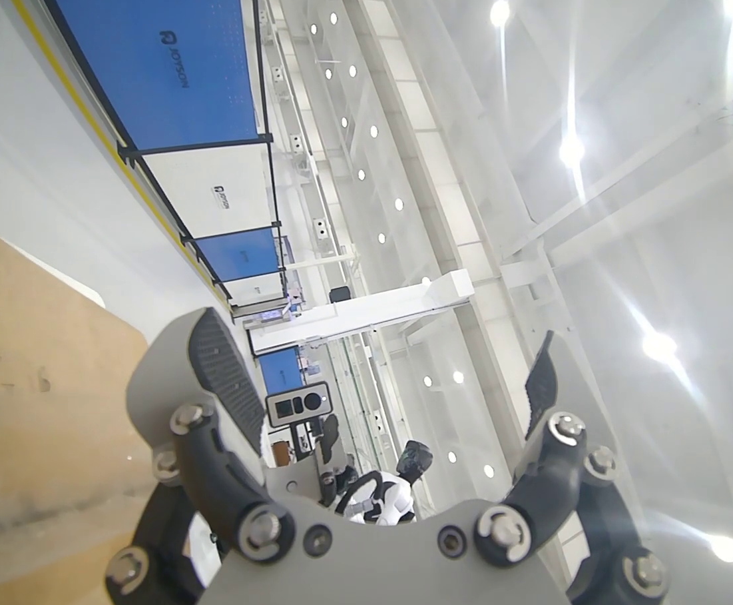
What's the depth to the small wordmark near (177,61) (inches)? 77.1 in, roughly.
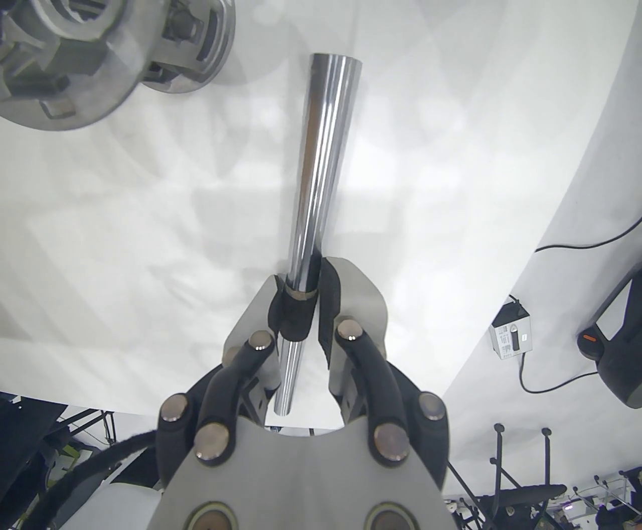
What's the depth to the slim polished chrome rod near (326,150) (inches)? 3.2 in, roughly.
